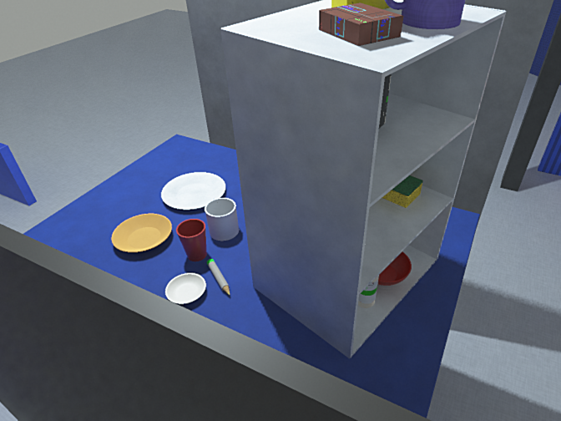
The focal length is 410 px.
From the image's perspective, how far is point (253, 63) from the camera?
22.87 inches

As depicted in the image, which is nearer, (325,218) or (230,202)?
(325,218)

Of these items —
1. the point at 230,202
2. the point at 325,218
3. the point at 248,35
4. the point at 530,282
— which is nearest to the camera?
the point at 248,35

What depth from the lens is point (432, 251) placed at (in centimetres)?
97.1

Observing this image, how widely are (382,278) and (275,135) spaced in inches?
18.72

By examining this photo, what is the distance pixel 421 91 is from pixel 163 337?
688 millimetres

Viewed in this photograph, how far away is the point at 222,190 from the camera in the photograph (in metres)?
1.218

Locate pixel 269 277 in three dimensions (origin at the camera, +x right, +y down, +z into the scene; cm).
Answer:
(-2.4, 14.2, 86.5)

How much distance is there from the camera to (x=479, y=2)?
0.994 m

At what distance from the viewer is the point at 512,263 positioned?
1.969 metres

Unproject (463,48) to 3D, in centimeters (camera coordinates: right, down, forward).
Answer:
(32.0, -28.4, 70.1)

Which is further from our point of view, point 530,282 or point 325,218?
point 530,282

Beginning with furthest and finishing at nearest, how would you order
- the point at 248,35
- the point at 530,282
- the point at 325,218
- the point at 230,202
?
the point at 530,282 > the point at 230,202 > the point at 325,218 > the point at 248,35

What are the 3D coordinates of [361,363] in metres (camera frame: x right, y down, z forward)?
(0.155, 0.294, 0.779)

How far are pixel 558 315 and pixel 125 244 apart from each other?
5.800 ft

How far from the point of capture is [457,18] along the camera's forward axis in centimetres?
56.5

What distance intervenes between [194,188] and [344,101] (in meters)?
0.835

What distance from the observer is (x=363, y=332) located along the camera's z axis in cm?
82.7

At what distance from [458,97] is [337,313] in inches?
18.10

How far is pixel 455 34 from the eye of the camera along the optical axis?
1.785ft

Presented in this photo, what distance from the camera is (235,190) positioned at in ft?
4.093

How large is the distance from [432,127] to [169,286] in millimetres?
649
